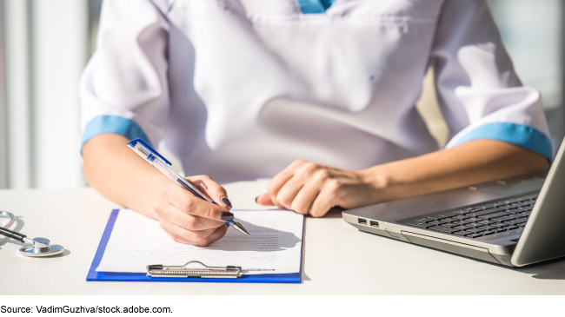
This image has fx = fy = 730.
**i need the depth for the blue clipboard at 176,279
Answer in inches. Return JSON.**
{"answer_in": 28.0}

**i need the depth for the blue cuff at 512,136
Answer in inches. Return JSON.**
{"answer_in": 41.9}

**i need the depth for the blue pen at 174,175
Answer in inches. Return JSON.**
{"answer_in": 31.9}

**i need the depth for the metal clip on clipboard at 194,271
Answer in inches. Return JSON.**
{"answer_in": 28.0}

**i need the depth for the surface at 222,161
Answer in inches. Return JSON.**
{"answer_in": 46.5}

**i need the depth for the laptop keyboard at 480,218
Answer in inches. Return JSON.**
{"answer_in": 32.1}

